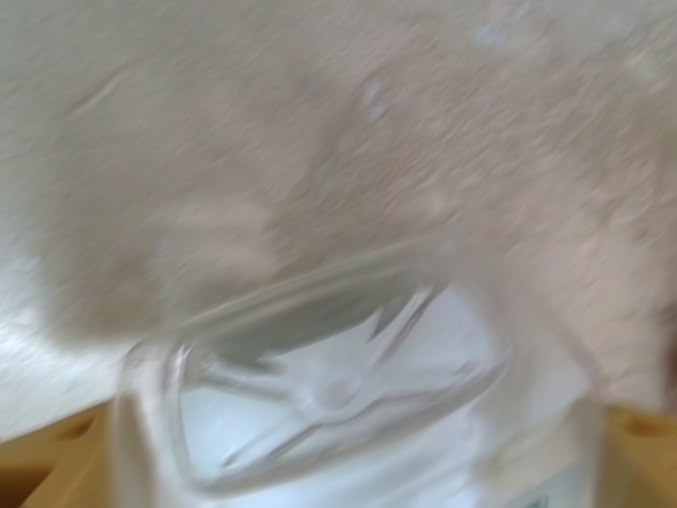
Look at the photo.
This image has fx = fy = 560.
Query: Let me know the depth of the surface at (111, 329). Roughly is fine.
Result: 11 cm
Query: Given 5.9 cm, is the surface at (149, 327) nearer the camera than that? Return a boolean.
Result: false
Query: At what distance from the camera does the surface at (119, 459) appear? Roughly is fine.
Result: 8 cm
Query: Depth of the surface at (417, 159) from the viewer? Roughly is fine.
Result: 11 cm
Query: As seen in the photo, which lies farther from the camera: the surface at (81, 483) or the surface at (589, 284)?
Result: the surface at (589, 284)
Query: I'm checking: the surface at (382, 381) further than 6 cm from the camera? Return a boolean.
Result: true
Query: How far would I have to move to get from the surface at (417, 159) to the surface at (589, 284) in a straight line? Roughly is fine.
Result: 6 cm
